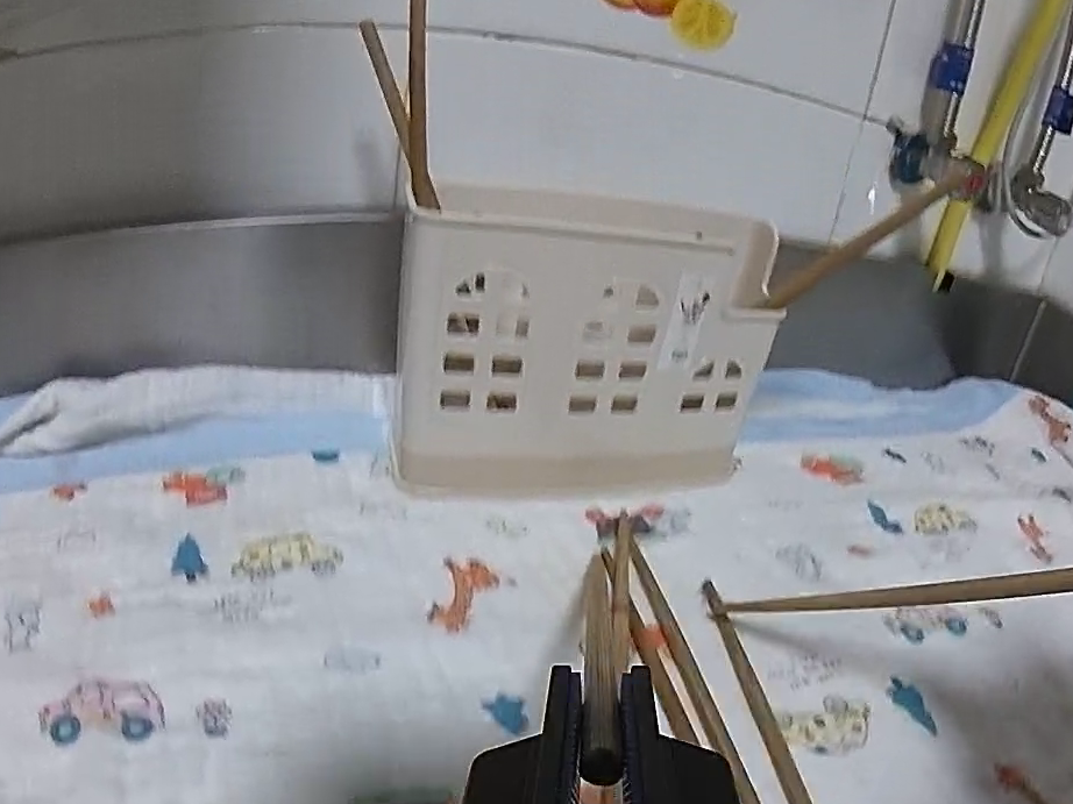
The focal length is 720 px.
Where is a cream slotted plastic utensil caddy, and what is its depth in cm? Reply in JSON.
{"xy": [584, 343], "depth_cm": 32.2}
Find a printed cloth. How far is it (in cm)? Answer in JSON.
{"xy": [35, 711], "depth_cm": 19.6}
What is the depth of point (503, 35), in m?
0.340
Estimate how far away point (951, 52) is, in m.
0.411
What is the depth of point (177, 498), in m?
0.307
